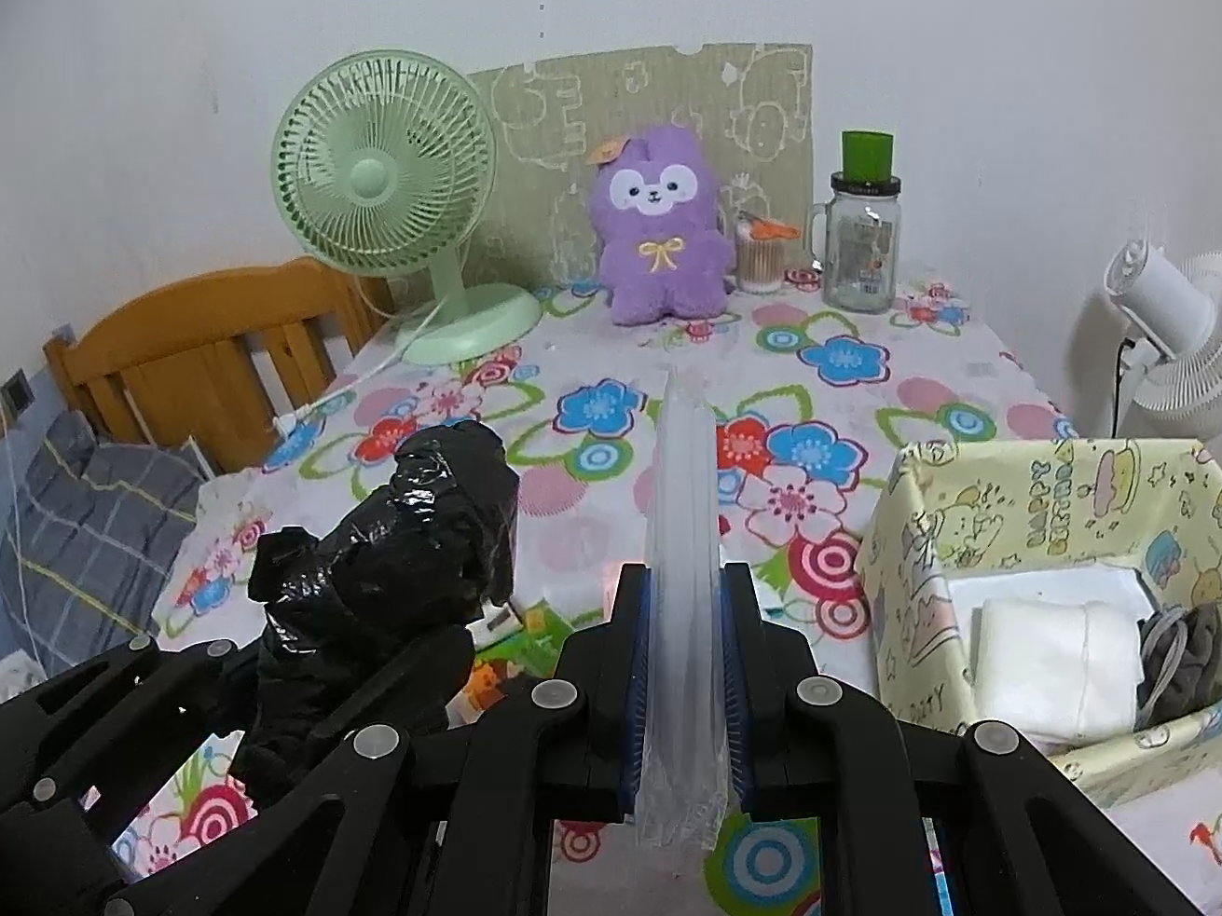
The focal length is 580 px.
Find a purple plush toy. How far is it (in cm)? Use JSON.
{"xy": [652, 209], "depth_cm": 54.4}
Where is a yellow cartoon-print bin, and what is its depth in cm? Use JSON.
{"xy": [1154, 507], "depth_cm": 24.0}
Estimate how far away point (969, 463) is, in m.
0.234
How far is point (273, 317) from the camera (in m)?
0.661
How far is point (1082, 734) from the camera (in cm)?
18.1
